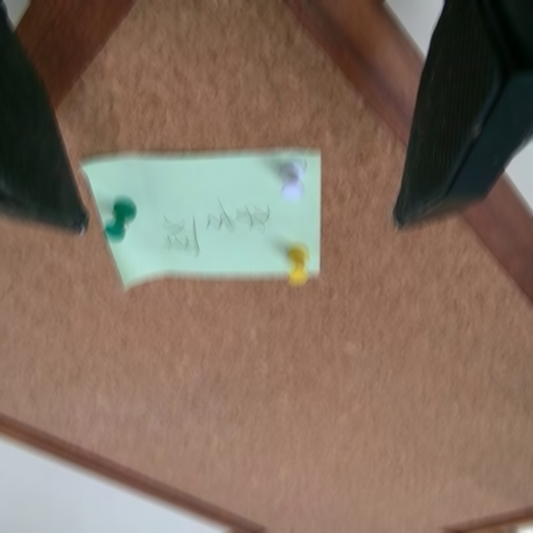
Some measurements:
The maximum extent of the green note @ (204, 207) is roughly 0.077 m.
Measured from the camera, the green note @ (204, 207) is 0.152 m away.
